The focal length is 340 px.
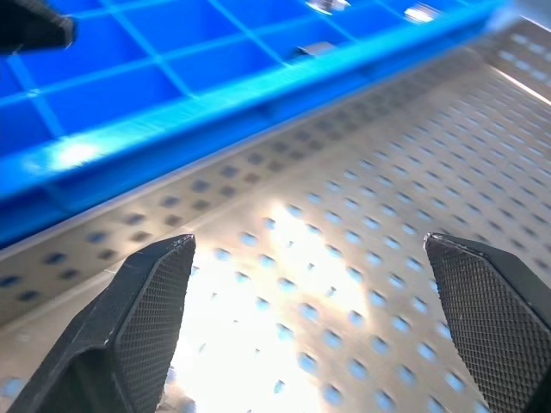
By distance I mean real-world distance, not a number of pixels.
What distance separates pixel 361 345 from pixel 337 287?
0.096 feet

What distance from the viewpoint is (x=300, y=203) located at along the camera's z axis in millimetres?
200

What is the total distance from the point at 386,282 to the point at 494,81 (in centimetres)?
24.3

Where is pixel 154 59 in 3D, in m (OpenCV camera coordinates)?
(-0.060, -0.075, 0.175)

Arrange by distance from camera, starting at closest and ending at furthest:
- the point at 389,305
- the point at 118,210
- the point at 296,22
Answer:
1. the point at 118,210
2. the point at 389,305
3. the point at 296,22

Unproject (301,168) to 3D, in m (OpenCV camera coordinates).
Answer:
(0.020, -0.023, 0.215)

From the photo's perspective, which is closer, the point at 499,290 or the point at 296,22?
the point at 499,290

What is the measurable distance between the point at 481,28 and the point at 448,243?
0.282 m

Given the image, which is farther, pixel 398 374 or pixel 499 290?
pixel 398 374

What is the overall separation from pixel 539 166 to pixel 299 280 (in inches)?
8.38

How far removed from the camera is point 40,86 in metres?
0.187

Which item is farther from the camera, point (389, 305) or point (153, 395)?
point (389, 305)

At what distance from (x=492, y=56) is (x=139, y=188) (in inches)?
13.28

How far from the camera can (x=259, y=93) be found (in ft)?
0.516

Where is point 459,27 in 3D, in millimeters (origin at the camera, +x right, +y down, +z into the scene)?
(137, -129, 245)

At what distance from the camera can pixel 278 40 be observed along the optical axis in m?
0.222

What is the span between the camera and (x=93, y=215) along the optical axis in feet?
0.439

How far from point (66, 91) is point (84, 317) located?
13.4 centimetres

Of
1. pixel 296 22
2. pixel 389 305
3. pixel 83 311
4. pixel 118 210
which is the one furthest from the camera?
pixel 296 22

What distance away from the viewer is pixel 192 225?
0.594 feet

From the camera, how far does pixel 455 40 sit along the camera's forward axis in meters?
0.269

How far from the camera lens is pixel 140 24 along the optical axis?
0.202 meters

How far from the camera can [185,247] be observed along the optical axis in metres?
0.094
